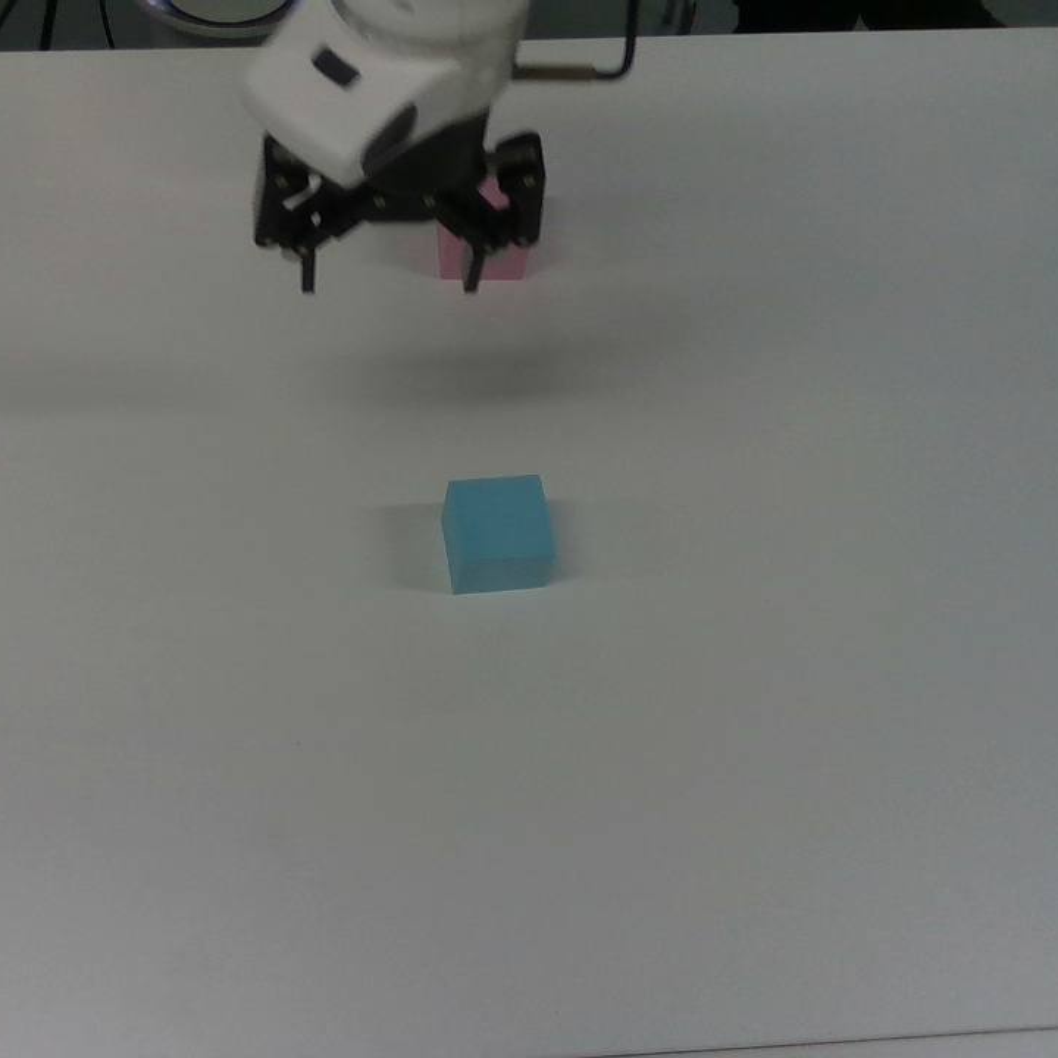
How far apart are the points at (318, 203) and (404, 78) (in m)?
0.155
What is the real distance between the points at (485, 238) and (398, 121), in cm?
15.9
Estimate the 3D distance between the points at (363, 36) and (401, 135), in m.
0.043
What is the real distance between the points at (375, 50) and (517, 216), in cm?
16.6
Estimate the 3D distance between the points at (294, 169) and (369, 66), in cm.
12.1
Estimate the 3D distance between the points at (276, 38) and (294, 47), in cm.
0.9
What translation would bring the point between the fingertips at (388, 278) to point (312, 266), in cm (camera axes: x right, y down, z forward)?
-4.3, -0.1, -3.0
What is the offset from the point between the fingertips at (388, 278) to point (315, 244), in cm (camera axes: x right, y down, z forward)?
-4.1, -0.9, -4.9
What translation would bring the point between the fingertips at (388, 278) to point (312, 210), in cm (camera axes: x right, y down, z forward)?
-4.2, -2.8, -4.4
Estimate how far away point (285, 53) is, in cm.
54.5
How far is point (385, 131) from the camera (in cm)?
54.3
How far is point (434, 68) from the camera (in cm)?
53.5
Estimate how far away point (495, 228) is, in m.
0.699
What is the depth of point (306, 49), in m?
0.544
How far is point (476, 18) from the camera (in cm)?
52.4
